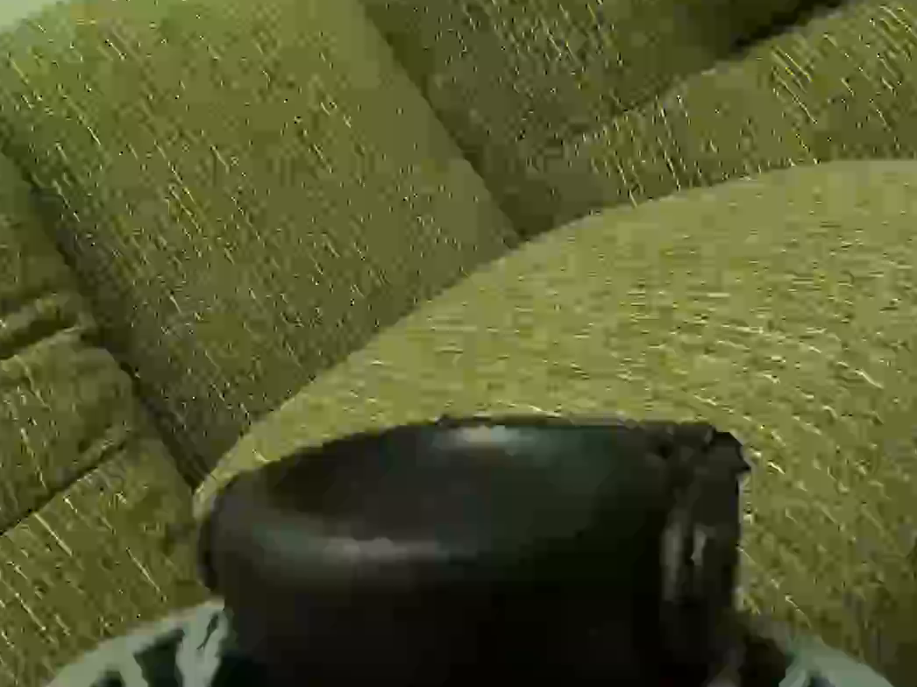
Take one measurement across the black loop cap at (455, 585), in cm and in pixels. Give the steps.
True size ≈ 5.7 cm
Edge pixels: (219, 594), (734, 575)
Apparent size = sqrt((734 - 219)^2 + (594 - 575)^2) = 515 px
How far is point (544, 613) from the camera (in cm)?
8.1
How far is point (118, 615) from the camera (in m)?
0.406
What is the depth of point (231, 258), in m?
0.557
